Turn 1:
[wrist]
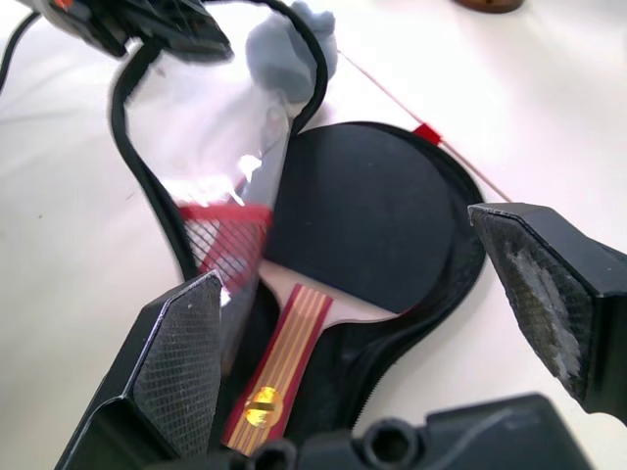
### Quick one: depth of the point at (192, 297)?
Approx. 9.1 centimetres.

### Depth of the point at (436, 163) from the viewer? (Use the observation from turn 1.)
Approx. 31.7 centimetres.

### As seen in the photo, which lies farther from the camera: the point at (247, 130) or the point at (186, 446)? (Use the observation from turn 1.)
The point at (247, 130).

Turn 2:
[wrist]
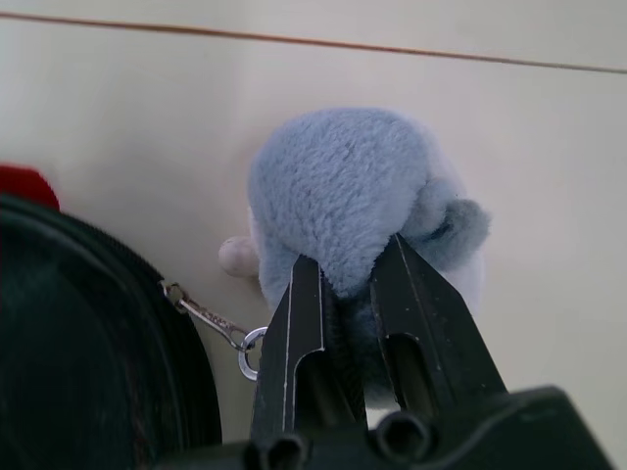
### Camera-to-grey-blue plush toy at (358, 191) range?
Approx. 7.8 centimetres.

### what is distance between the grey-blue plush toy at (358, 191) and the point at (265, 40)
Approx. 11.9 centimetres.

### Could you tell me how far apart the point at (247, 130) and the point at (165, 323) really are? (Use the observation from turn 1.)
Approx. 26.2 centimetres.

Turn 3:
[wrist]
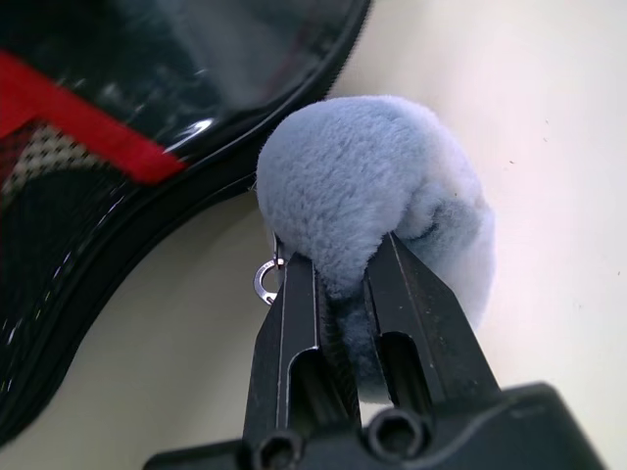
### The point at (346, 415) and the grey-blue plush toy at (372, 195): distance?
Approx. 4.1 centimetres.

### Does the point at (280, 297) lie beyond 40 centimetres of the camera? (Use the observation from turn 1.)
No.

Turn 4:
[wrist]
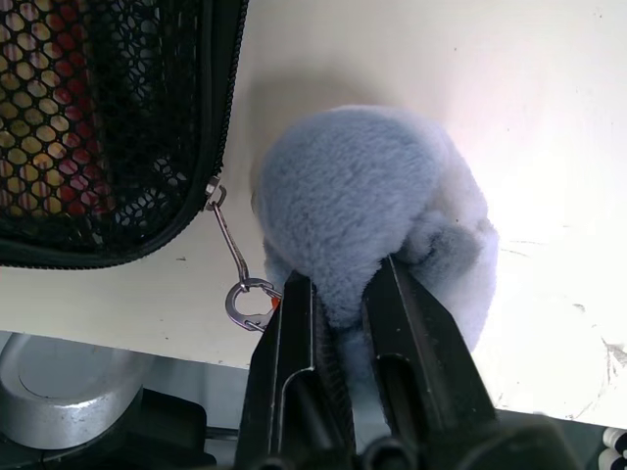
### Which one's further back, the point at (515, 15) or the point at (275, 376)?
The point at (515, 15).

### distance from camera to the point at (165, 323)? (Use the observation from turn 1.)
Approx. 7.6 centimetres.

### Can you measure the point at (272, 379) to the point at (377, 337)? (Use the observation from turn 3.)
Approx. 1.8 centimetres.

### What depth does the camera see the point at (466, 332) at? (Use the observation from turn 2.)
Approx. 6.3 centimetres.

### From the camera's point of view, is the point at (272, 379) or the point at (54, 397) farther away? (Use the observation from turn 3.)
The point at (54, 397).

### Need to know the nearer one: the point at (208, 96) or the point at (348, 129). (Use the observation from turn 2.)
The point at (348, 129).

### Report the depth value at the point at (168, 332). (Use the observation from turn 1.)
Approx. 7.7 centimetres.

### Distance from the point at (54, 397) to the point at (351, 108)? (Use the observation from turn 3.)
Approx. 12.3 centimetres.

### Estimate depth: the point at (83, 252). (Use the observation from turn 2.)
Approx. 11.7 centimetres.

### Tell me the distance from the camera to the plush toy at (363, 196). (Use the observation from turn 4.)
Approx. 7.7 centimetres.

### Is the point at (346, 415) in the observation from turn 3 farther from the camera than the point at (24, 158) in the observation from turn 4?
No.

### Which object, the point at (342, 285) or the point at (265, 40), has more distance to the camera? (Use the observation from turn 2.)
The point at (265, 40).

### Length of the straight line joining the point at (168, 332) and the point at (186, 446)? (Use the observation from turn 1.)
Approx. 2.1 centimetres.

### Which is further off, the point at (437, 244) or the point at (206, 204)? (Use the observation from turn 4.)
The point at (206, 204).

